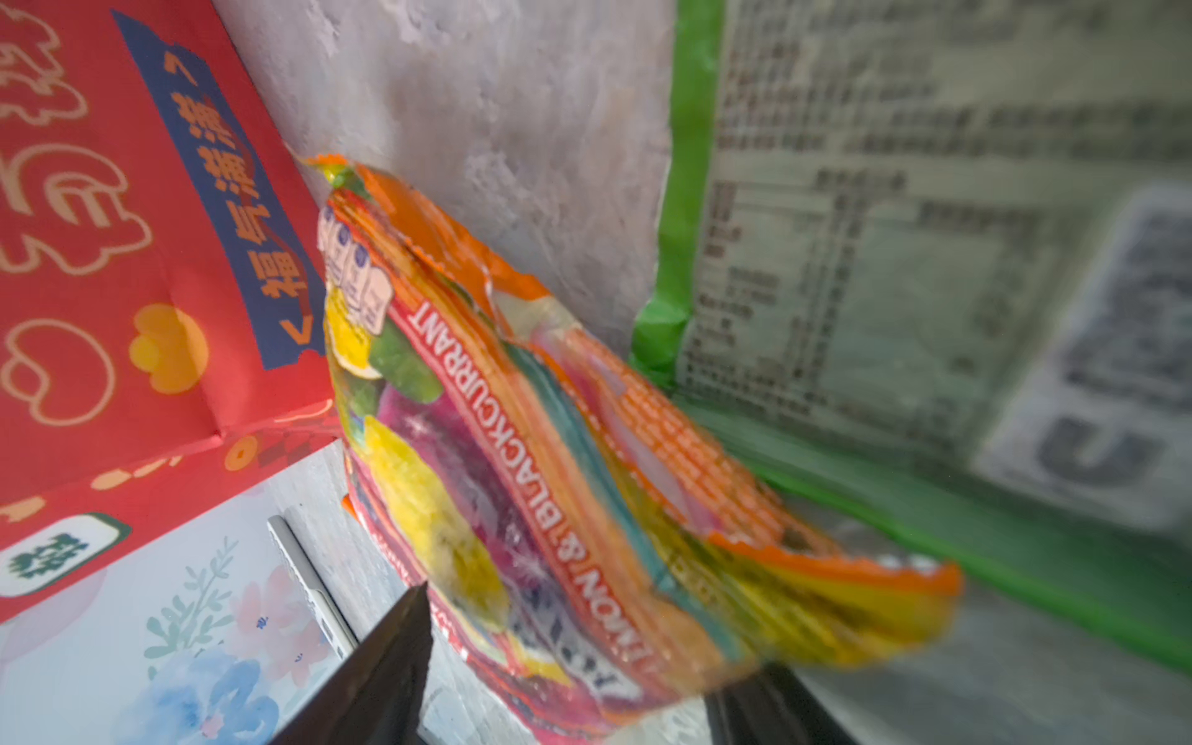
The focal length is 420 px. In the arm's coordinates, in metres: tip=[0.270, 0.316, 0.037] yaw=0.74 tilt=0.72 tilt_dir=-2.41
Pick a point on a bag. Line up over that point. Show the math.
Bag: at (623, 570)
Where the gripper would land: (559, 611)
Offset right in the picture ≈ 0.020 m
Offset up in the picture ≈ 0.037 m
Picture right, in the arm's axes = (cos(yaw), sin(yaw)) = (cos(0.74), sin(0.74)) = (0.738, 0.674)
Picture up, in the arm's axes = (-sin(yaw), cos(yaw)) = (-0.674, 0.738)
Move = offset right × picture right + offset up × picture up = 0.020 × (0.738, 0.674) + 0.037 × (-0.674, 0.738) = (-0.010, 0.041) m
Goal = tip + move = (0.270, 0.316) + (-0.010, 0.041) = (0.260, 0.357) m
Distance to move = √((-0.010)² + 0.041²) = 0.042 m
Lined up to begin with (within 0.02 m)? 0.042 ≥ 0.02, so no
